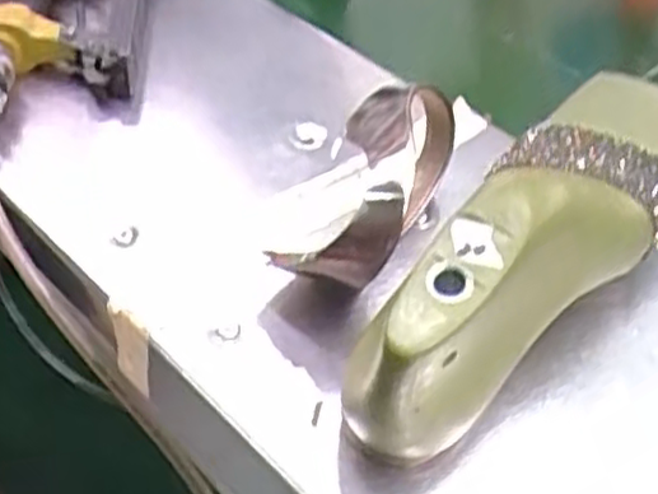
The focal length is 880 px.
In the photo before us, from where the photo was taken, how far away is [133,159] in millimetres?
558

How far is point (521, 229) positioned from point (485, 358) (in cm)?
4.9

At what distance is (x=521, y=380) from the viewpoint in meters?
0.383

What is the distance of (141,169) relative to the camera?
1.868 ft

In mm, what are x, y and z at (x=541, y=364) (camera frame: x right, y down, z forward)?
(94, 52, 390)

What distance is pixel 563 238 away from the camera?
332 millimetres

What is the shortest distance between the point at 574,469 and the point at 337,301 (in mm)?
127

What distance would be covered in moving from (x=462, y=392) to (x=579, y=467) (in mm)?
90

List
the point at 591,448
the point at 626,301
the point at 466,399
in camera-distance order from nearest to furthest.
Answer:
the point at 466,399, the point at 591,448, the point at 626,301

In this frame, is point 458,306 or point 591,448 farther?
point 591,448

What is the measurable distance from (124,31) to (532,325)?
0.311m

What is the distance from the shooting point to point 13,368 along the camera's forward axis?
1302 mm

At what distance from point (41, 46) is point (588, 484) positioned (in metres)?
0.393

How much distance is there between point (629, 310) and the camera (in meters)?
0.424

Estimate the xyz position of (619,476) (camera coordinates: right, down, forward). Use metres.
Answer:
(0.125, 0.099, 0.380)

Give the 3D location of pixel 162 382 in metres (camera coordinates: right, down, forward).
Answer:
(-0.076, 0.062, 0.400)

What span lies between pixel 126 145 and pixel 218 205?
8.8cm

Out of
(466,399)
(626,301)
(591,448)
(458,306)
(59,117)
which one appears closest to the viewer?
(458,306)

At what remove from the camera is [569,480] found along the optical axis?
378mm

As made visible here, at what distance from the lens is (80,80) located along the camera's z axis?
0.526m

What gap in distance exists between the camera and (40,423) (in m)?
1.330

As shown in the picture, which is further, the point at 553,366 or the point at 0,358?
the point at 0,358

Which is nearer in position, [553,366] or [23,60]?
[553,366]
